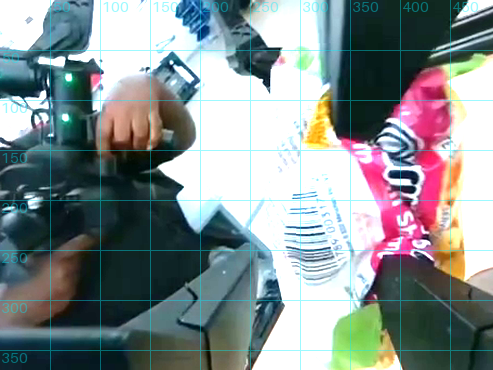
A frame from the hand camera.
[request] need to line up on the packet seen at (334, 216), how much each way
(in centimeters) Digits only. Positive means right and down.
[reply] 0.3, -1.9
